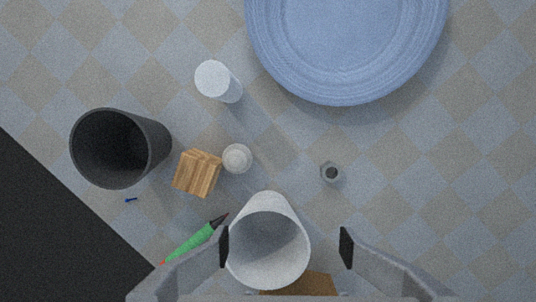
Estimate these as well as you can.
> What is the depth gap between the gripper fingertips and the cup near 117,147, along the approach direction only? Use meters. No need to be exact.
approximately 0.15 m
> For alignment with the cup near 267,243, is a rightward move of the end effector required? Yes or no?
no
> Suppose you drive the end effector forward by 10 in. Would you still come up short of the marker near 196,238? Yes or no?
no
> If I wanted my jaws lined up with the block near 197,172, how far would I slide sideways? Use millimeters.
97 mm to the left
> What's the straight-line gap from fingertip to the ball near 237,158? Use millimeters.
approximately 146 mm
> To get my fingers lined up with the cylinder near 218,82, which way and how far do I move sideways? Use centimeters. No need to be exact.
6 cm to the left
